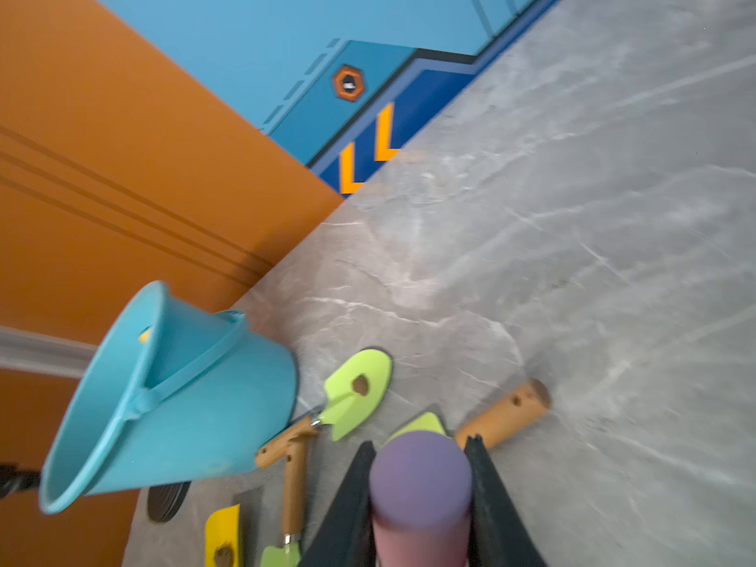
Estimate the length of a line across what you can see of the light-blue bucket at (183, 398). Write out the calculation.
Real size ≈ 22.6 cm
Edge pixels: (79, 385), (254, 458)
Size in pixels = √((254 − 79)² + (458 − 385)²) = 190 px
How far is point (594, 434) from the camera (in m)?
0.216
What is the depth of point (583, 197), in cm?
28.7
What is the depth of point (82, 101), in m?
0.380
